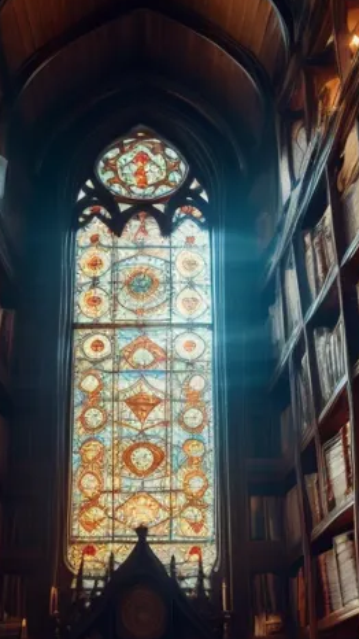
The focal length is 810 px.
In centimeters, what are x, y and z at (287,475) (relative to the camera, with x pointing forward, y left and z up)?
(583, -78, -113)

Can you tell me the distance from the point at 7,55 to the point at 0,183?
3.91 ft

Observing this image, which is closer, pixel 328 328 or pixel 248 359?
pixel 328 328

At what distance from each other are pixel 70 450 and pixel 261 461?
149 centimetres

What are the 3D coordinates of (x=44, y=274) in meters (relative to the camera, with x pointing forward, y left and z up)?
(6.89, 1.15, 0.38)

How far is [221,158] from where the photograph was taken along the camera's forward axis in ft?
24.6

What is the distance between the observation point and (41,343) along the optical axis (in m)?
6.56

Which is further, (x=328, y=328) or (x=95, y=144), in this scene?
(x=95, y=144)

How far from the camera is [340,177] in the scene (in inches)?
194

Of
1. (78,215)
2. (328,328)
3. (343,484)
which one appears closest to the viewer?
(343,484)

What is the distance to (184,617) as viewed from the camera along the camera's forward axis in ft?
17.7

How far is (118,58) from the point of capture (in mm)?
7701

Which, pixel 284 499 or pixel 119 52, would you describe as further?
pixel 119 52

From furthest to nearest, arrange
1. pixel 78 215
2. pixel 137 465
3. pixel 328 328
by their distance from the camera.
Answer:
1. pixel 78 215
2. pixel 137 465
3. pixel 328 328

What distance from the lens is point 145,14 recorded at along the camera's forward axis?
740 centimetres

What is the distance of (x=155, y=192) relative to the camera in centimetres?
751

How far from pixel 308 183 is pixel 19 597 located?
11.4 ft

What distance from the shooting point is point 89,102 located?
763 cm

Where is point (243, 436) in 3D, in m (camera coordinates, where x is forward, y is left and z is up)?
(6.19, -0.49, -0.90)

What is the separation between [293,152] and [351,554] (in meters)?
3.23

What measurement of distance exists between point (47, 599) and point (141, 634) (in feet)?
2.52

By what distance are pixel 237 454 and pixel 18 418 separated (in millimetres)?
1738

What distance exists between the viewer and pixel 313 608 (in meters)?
4.74
